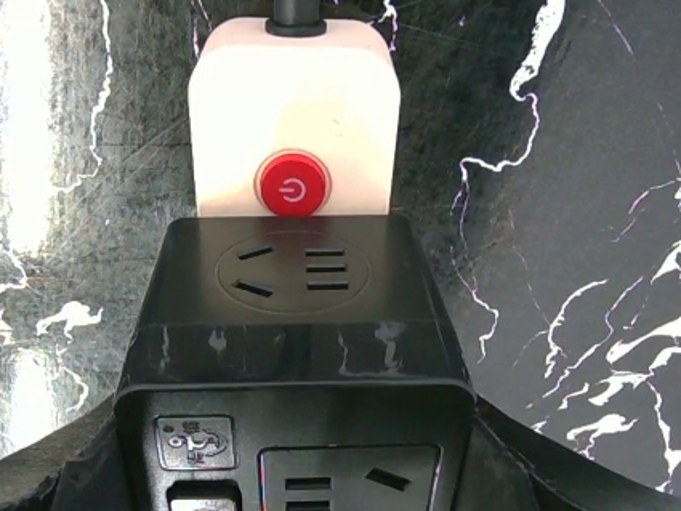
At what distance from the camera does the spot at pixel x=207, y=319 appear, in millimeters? 109 mm
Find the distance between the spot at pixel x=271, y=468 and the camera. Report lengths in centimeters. 10.5 cm
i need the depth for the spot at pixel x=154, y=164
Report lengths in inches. 6.8 in
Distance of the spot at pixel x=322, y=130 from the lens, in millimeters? 139 mm
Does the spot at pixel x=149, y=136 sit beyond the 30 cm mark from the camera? no
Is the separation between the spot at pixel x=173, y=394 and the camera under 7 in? yes
